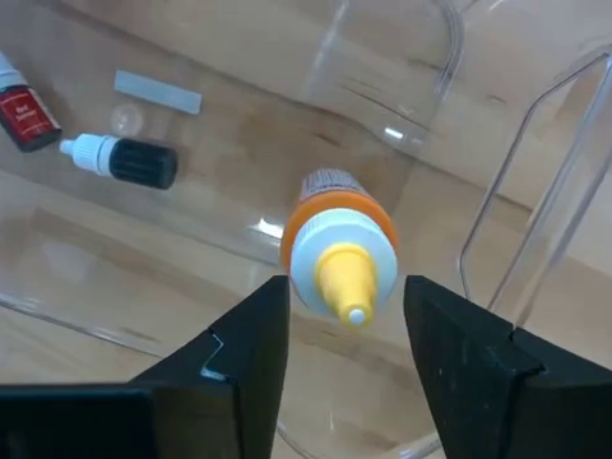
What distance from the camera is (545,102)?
0.623 feet

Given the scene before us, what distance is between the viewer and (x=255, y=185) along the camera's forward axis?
200 millimetres

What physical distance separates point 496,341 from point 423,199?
0.139 m

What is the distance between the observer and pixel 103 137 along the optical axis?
180 millimetres

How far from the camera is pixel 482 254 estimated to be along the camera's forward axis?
207mm

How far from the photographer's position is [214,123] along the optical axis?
0.193 metres

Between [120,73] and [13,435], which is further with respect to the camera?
[120,73]

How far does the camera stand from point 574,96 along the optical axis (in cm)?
18.9

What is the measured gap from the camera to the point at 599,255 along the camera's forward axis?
0.674 ft

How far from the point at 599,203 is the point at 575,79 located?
6.1 cm

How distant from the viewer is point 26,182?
200mm

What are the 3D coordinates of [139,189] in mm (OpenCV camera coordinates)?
(-80, -19, 201)

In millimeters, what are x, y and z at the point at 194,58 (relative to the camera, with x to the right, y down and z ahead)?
(-50, -77, 186)

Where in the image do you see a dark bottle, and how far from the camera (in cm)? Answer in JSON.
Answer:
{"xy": [129, 161], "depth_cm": 17.7}

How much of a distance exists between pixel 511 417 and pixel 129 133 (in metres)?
0.189

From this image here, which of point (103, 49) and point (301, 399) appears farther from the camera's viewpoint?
point (301, 399)

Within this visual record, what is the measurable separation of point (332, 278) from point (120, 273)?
0.500 ft

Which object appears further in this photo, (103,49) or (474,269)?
(474,269)
